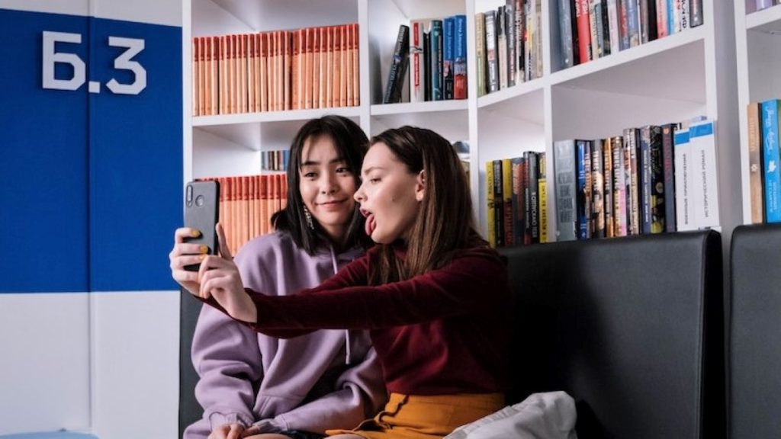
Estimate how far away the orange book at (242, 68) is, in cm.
242.4
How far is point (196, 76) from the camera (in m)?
2.436
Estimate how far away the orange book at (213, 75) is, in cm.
243.0
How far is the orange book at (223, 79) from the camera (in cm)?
242.8
